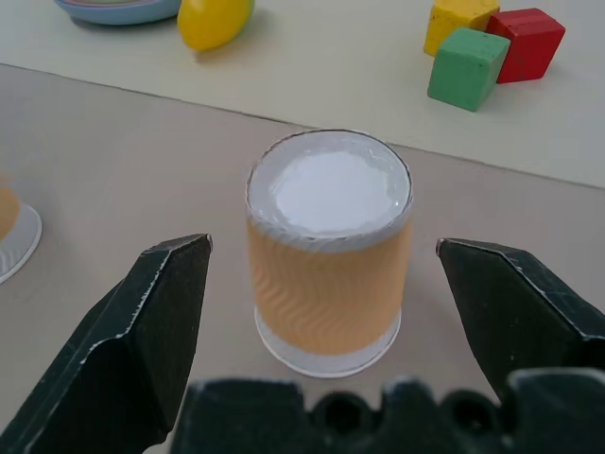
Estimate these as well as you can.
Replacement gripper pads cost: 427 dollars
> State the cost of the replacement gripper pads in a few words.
427 dollars
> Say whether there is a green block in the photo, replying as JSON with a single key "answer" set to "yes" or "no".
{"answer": "yes"}
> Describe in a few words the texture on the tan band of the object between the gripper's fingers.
wavy ridges
> For the log: distance between pixel x=329, y=194 and the cup located at x=329, y=252, in m? Roughly is fine. Number only.
0.02
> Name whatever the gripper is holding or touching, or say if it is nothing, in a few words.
nothing
